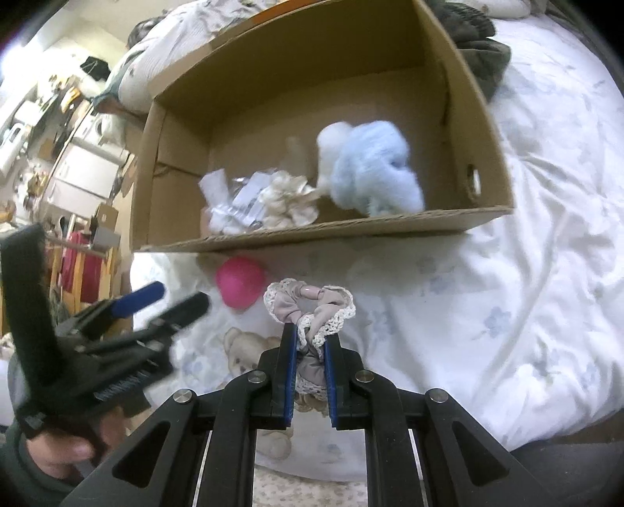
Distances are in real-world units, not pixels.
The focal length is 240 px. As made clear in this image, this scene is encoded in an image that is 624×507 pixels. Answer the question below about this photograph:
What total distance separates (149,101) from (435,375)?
26.47 inches

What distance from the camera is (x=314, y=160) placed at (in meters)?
0.208

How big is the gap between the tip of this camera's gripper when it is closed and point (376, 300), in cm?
6.5

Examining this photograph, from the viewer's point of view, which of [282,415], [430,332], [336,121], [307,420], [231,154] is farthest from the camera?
[231,154]

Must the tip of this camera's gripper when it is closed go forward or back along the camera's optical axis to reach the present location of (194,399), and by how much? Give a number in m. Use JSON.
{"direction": "back", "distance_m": 0.065}

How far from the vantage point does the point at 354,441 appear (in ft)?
0.499

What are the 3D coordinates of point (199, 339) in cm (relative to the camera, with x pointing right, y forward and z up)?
(-12.0, 23.4, -7.5)

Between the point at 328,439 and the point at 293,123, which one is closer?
the point at 328,439

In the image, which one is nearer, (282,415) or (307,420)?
(282,415)

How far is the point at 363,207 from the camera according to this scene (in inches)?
6.28

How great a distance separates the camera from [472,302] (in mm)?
142

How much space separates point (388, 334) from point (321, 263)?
76mm

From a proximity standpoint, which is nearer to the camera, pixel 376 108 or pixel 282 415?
pixel 282 415

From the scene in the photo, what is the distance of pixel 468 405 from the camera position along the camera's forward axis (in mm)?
124

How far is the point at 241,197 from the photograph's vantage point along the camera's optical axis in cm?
22.2

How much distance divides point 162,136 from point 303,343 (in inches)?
10.23

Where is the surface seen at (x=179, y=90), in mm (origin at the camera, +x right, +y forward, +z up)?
(-141, 174, 194)

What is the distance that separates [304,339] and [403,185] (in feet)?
0.302

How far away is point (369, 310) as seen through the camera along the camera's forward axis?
6.72 inches

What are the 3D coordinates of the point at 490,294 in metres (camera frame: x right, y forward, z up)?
(0.130, 0.137, -0.017)

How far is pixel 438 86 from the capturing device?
127mm

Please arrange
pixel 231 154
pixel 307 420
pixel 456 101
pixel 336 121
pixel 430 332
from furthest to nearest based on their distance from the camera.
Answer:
1. pixel 231 154
2. pixel 336 121
3. pixel 307 420
4. pixel 430 332
5. pixel 456 101

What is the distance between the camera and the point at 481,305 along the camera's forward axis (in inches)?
5.45

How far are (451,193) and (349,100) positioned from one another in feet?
0.435

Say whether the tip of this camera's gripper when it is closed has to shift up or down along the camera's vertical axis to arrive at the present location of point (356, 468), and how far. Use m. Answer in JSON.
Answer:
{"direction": "down", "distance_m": 0.128}

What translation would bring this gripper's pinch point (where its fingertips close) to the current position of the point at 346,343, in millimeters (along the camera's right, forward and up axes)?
(26, 44, -18)

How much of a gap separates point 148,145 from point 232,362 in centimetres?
24.2
